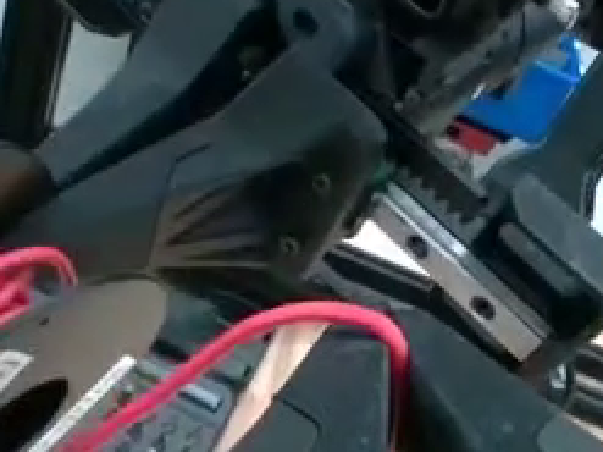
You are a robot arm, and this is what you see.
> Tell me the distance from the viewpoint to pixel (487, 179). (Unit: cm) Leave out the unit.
18.5
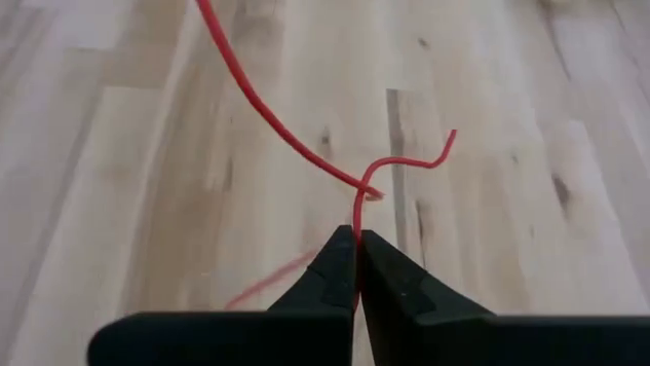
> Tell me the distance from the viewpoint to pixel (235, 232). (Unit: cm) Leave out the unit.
21.9
